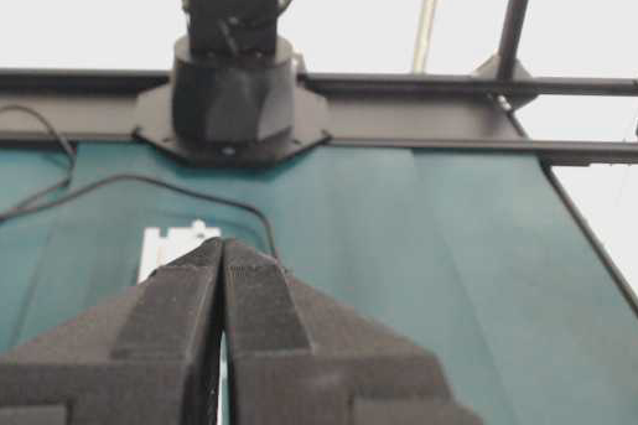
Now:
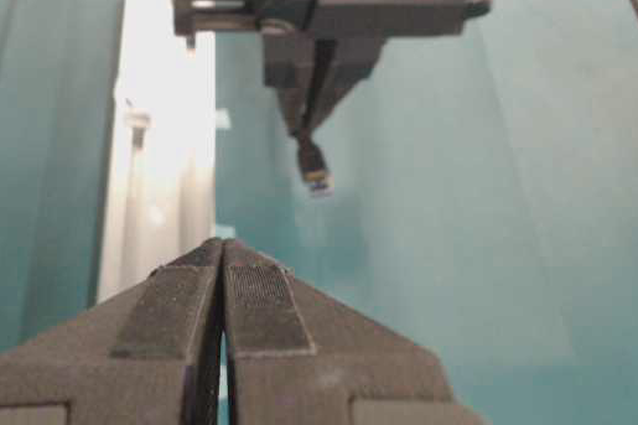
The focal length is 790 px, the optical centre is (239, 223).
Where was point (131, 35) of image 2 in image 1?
hidden
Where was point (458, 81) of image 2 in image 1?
[450, 333]
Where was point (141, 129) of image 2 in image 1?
hidden
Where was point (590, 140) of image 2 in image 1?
[581, 385]
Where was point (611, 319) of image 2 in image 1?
out of view
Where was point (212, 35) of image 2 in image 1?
hidden
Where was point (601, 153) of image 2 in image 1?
[593, 396]
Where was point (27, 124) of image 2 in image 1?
hidden
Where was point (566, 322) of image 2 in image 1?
out of view
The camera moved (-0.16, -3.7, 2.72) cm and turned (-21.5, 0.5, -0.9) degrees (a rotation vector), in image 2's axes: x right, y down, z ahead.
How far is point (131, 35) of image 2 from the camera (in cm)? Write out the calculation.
Match in image 1: hidden, so can't triangulate
Depth by eye ≈ 53.3 cm
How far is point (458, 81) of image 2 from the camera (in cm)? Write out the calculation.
Match in image 1: (450, 333)
Lens distortion: small
Without the rotation = (450, 333) rotated by (21.5, -0.5, 0.9) degrees = (447, 36)
Parallax in y = 36 - 81 = -45 px
Pixels from centre = 36 - 223 = -187 px
Depth = (focal length × move down - pixels from centre × move ahead) / parallax = (790 × (-3.7) - (-187) × 2.72) / (-45) = (-2923 - (-508.64)) / (-45) = -2414.36 / (-45) = 53.7 cm
